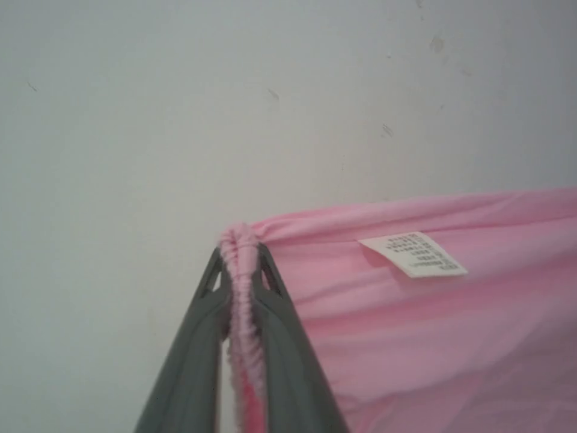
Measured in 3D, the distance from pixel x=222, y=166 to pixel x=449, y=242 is 21.1 cm.
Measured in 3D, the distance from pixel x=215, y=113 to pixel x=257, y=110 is 4.9 cm.
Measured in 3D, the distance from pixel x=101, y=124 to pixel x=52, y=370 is 25.5 cm.
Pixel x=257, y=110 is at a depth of 34.4 cm.
